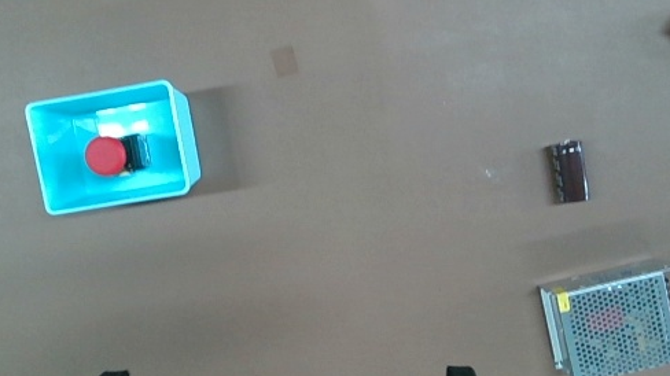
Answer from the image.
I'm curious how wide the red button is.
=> About 3.8 centimeters
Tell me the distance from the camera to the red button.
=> About 49.7 centimeters
